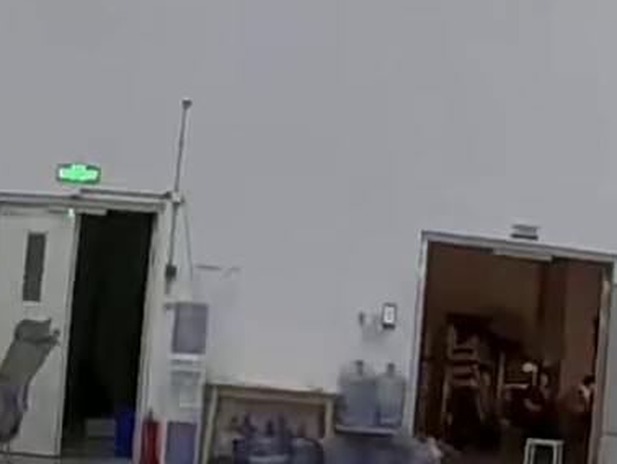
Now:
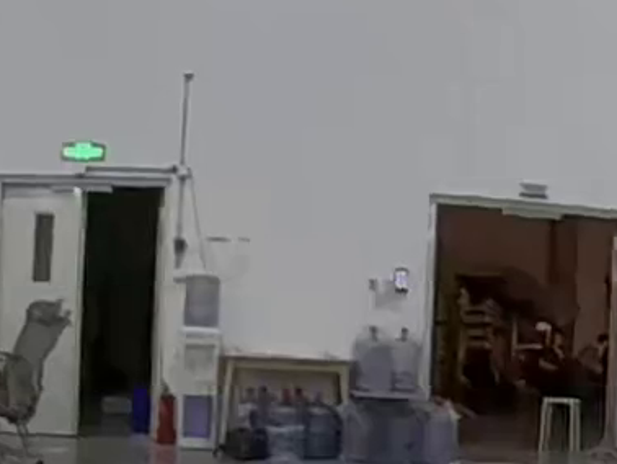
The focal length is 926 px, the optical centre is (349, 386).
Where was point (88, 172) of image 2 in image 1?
[83, 194]
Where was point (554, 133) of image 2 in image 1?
[545, 173]
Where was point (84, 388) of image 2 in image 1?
[68, 409]
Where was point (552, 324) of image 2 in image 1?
[539, 365]
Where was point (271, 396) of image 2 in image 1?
[255, 426]
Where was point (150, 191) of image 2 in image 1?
[144, 216]
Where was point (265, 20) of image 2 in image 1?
[265, 50]
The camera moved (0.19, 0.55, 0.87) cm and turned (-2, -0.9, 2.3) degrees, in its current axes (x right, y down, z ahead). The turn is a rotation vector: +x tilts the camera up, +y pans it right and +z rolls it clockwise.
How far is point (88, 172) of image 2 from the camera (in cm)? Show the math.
Match in image 1: (83, 194)
Lens distortion: too large to triangulate
Depth by eye ≈ 684.2 cm
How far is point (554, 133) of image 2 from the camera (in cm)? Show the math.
Match in image 1: (545, 173)
Lens distortion: too large to triangulate
Depth by eye ≈ 728.2 cm
